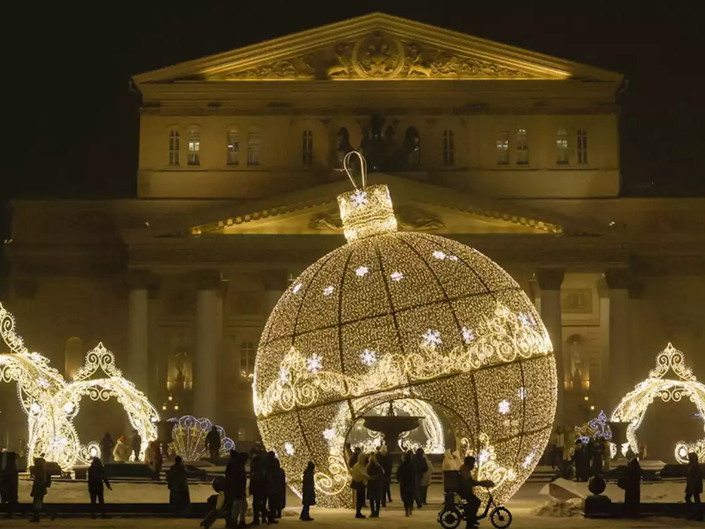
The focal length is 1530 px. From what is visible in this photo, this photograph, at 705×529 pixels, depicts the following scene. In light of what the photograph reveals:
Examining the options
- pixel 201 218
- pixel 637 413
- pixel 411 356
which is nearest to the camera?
pixel 411 356

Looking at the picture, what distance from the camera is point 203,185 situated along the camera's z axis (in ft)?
191

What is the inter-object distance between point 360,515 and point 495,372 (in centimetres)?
371

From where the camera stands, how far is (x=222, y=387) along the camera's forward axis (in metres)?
54.5

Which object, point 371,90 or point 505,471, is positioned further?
point 371,90

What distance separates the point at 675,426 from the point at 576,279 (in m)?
6.36

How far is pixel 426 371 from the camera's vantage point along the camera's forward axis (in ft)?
79.1

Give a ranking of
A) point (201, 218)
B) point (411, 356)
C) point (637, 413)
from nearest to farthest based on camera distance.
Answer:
point (411, 356) < point (637, 413) < point (201, 218)

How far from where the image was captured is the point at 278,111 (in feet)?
189

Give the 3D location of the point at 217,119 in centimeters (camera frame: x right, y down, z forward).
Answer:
(-511, -547, 5806)

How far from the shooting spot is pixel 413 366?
949 inches

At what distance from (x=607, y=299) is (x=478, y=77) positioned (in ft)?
32.8

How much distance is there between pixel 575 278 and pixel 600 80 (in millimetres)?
7852

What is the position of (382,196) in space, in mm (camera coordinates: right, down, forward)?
(503, -1153, 25941)

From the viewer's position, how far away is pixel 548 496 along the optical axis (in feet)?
107

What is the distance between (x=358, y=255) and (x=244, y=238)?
2723cm

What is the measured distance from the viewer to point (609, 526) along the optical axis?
24.2 m

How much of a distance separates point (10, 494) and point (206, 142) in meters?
33.2

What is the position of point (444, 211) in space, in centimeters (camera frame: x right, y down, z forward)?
(312, -180, 5179)

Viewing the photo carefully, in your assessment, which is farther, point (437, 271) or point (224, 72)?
point (224, 72)

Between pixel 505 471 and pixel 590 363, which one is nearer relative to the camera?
pixel 505 471

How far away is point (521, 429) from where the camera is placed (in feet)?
79.3

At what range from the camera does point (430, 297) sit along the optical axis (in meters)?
24.4
